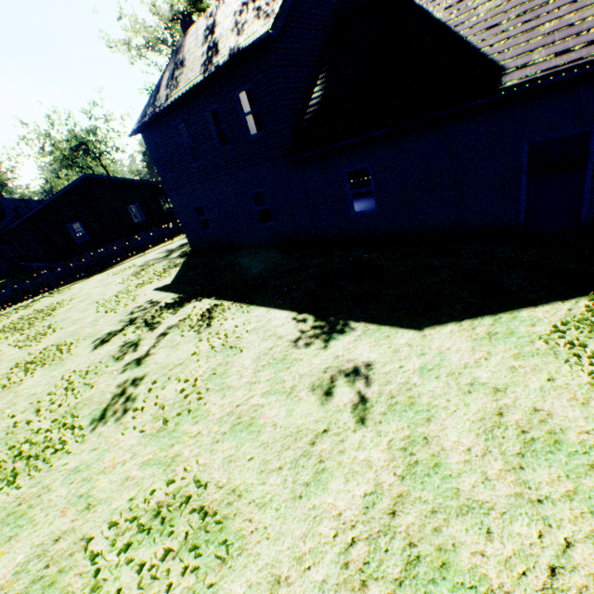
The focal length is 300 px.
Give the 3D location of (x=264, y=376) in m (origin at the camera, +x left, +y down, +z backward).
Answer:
(0.59, 1.46, -5.46)

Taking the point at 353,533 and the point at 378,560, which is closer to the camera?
the point at 378,560

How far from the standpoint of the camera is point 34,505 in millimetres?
4273

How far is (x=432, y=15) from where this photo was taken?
29.3 feet

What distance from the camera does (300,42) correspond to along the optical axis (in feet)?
35.1

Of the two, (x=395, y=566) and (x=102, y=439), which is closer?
(x=395, y=566)

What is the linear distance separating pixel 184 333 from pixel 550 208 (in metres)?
11.2

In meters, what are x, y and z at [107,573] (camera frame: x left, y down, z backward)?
(2.04, 2.97, -3.20)

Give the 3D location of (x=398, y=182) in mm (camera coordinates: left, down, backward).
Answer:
(-3136, -3537, -9164)

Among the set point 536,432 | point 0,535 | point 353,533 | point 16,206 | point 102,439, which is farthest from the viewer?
point 16,206

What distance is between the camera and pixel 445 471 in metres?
3.17

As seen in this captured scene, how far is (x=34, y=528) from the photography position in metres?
3.93

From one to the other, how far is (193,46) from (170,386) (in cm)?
1703

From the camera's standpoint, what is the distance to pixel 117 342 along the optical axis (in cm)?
880

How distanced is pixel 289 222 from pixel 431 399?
10107 mm

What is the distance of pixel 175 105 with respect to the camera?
13.0 m

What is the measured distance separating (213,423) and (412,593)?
10.8ft

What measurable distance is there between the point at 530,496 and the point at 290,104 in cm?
1197

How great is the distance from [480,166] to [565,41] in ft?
8.45

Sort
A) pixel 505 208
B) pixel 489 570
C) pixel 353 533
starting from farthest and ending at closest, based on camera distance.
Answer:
pixel 505 208 → pixel 353 533 → pixel 489 570

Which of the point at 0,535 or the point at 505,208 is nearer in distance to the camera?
the point at 0,535

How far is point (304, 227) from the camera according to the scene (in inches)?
487

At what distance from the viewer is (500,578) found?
236 cm
